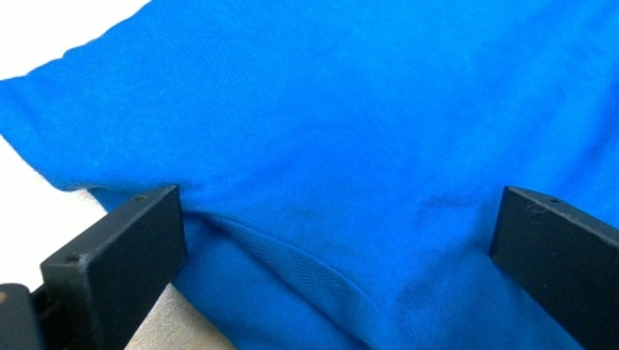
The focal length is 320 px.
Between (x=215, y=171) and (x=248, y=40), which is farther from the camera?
(x=248, y=40)

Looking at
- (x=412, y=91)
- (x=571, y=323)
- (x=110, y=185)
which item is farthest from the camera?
(x=412, y=91)

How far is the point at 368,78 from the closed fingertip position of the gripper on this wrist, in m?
0.045

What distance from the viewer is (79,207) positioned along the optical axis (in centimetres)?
10.3

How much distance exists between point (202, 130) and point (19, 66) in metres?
0.090

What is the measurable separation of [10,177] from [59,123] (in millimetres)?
34

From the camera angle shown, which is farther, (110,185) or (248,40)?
(248,40)

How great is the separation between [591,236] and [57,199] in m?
0.153

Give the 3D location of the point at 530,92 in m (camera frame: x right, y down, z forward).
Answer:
(0.088, -0.033, 0.126)

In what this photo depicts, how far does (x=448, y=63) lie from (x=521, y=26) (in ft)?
0.117

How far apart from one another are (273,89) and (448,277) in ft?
0.279

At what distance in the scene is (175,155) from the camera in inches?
3.80

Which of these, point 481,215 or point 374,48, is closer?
point 481,215

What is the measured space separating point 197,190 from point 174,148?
0.054 ft

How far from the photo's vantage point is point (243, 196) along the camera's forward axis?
9.3 cm

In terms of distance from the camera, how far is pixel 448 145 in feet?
0.362

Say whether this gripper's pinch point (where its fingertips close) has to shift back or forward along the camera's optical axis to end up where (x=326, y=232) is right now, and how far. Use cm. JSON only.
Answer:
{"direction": "back", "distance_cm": 2.0}

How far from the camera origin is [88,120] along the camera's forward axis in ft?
0.347

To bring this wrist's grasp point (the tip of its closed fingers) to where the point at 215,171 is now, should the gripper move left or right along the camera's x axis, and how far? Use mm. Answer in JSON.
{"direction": "left", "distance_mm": 38}

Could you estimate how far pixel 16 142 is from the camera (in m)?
0.104

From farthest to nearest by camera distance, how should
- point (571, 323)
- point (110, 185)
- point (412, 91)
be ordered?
point (412, 91), point (110, 185), point (571, 323)

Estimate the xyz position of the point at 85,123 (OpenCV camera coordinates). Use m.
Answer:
(-0.077, -0.018, 0.108)

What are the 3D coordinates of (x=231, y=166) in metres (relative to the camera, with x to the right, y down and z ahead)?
(-0.024, -0.002, 0.096)

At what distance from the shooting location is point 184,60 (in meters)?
0.125

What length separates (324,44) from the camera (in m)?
0.128

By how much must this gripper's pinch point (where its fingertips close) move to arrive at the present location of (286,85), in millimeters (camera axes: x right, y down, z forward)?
(-18, -41, 5)

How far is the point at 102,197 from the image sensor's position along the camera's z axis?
0.096 m
